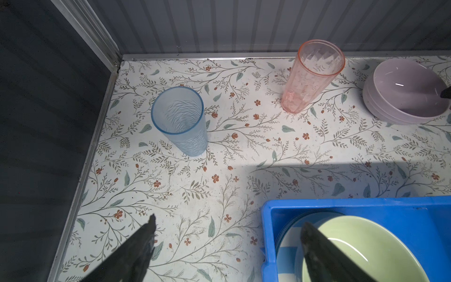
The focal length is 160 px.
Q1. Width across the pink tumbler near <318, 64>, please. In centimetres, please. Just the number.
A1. 7.6

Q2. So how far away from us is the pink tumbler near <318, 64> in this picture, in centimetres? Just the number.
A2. 33.0

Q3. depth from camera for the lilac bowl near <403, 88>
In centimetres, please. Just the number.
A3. 43.0

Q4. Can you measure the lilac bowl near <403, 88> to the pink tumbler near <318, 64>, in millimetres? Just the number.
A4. 306

